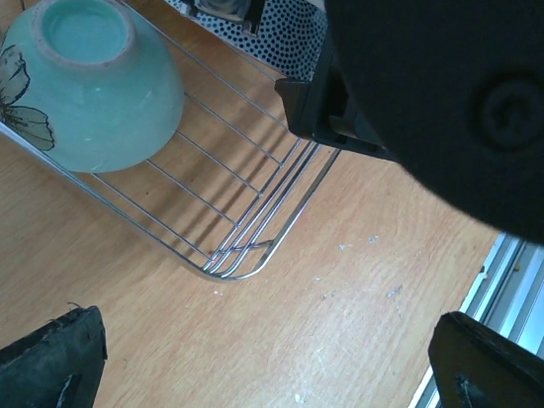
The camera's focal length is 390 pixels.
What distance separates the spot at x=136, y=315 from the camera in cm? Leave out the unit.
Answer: 25.4
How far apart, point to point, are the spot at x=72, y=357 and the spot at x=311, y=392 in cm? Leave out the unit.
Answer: 22.9
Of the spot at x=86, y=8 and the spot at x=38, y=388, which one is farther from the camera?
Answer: spot at x=86, y=8
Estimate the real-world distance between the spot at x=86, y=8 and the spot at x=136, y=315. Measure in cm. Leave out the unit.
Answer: 18.9
